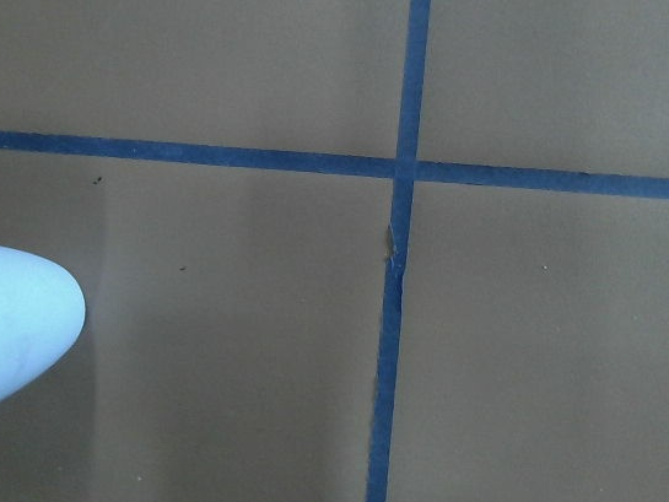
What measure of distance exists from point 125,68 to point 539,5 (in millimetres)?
213

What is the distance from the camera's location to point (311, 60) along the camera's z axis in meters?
0.287

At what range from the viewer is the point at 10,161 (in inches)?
11.83

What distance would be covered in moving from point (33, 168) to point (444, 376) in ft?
0.787

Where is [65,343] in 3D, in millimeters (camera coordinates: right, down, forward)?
(-125, 43, 267)

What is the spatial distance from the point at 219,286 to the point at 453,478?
0.153m

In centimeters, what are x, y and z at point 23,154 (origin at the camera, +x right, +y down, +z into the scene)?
(-16.5, -5.1, 30.0)

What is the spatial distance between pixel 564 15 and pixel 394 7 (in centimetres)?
8.4

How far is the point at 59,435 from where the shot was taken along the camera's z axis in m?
0.303

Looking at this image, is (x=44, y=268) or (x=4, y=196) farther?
(x=4, y=196)

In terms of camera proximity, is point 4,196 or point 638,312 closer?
point 638,312

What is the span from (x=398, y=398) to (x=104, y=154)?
197 millimetres

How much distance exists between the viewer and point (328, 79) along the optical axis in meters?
0.287

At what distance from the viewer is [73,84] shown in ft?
0.973

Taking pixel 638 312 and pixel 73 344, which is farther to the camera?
pixel 73 344

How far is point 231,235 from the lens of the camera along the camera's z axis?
0.293 m

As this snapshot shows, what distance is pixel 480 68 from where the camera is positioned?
28.1cm

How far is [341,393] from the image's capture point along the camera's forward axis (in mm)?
291

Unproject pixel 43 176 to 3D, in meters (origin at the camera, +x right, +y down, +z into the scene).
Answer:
(-0.154, -0.040, 0.299)

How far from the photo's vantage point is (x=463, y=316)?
286mm

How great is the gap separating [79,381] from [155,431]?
4.8cm
